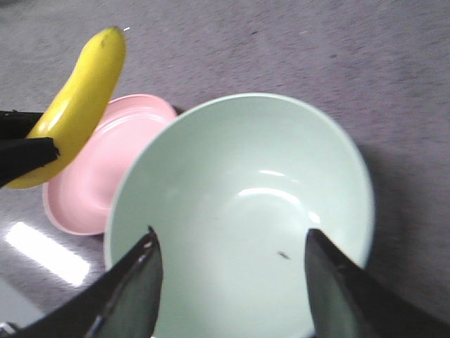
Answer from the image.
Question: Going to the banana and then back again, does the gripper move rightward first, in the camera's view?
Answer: no

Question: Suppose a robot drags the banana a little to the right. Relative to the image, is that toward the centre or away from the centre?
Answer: toward the centre

